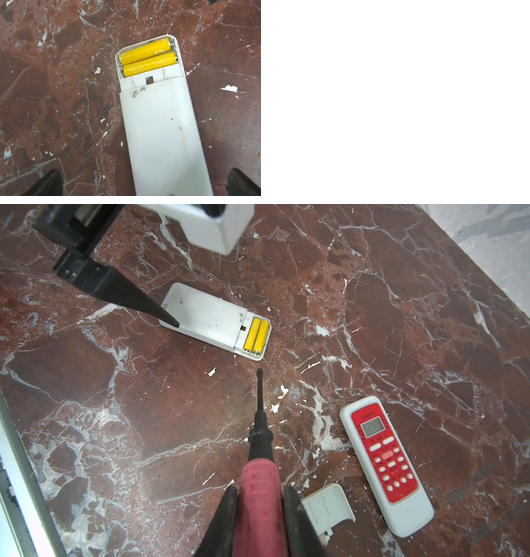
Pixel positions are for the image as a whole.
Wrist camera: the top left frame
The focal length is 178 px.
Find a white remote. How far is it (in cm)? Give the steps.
Location: (166, 139)
Edge pixels: (128, 144), (197, 128)
Apparent size = sqrt((197 - 128)^2 + (144 - 128)^2) = 71 px
Actual size: about 5.3 cm
Depth = focal length * actual size / apparent size = 178 * 5.3 / 71 = 13.3 cm
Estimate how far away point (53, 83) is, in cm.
17.6
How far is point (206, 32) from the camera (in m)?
0.14
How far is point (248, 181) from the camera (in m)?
0.08
